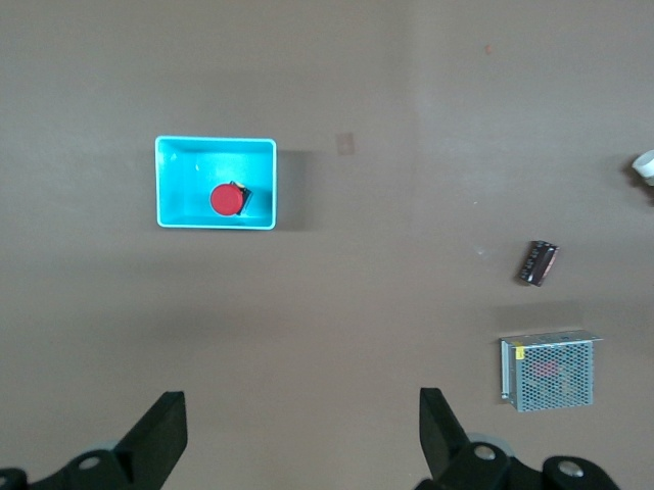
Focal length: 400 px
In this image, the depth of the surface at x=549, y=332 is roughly 23 inches.
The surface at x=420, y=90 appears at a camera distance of 21 inches.
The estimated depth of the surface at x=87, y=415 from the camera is 23 inches.
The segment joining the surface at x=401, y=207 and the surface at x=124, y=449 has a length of 19 inches.
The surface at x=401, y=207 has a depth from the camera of 22 inches.
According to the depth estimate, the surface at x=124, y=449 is 4 inches from the camera.
